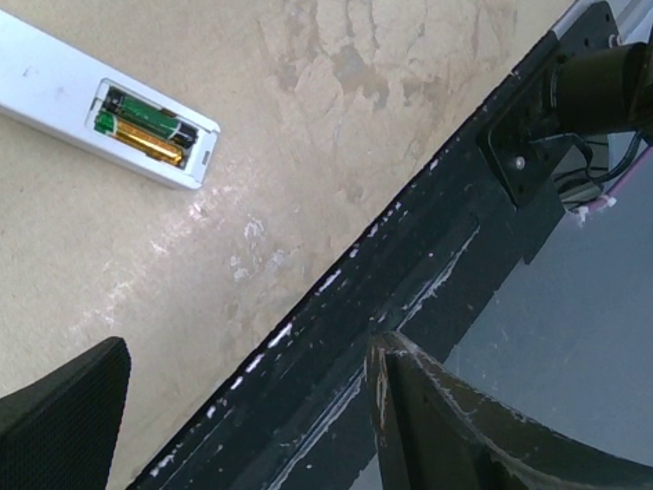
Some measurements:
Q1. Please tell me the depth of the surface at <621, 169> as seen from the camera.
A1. 52.3 centimetres.

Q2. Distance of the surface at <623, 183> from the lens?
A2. 54.4 centimetres.

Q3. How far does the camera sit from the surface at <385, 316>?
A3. 38.4 centimetres.

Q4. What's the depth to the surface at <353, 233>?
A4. 36.9 centimetres.

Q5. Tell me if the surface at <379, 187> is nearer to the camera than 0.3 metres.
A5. No.

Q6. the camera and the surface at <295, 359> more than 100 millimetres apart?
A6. Yes.

